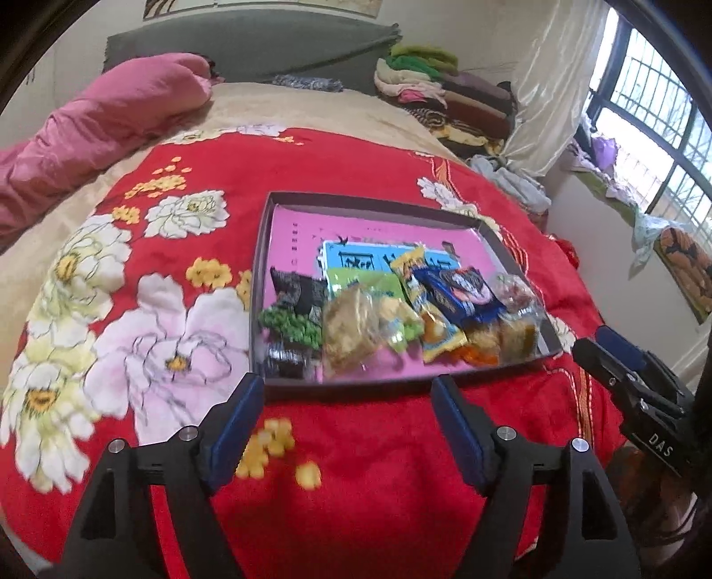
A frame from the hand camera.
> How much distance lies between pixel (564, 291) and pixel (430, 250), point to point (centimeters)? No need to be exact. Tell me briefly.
Straight-line distance, pixel (564, 291) to pixel (430, 250): 25cm.
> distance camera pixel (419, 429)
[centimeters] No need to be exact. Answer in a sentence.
Pixel (419, 429) sits 18cm from the camera.
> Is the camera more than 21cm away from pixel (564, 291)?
Yes
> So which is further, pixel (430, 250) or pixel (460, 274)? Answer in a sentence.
For pixel (430, 250) versus pixel (460, 274), the deeper object is pixel (430, 250).
